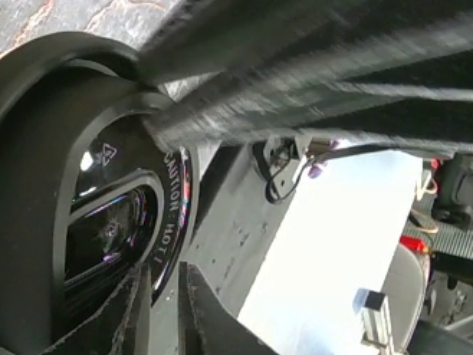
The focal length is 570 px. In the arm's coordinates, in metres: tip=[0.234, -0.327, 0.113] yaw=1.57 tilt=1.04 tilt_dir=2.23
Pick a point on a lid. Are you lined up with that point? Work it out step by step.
Lid: at (22, 219)
Spot straight below the gripper: (149, 273)
Error right in the image ≈ -0.044 m
Error up in the image ≈ 0.030 m
Image right, in the arm's axes = (cos(yaw), sin(yaw)) = (cos(1.57), sin(1.57)) = (0.001, 1.000)
Image up, in the arm's axes = (-sin(yaw), cos(yaw)) = (-1.000, 0.001)
Move = error right × image right + error up × image up = -0.044 × (0.001, 1.000) + 0.030 × (-1.000, 0.001) = (-0.030, -0.044) m
Target = tip + move = (0.234, -0.327) + (-0.030, -0.044) = (0.204, -0.371) m
Length of the move = √((-0.030)² + (-0.044)²) = 0.053 m
Lined up (within 0.02 m)? 0.053 ≥ 0.02, so no
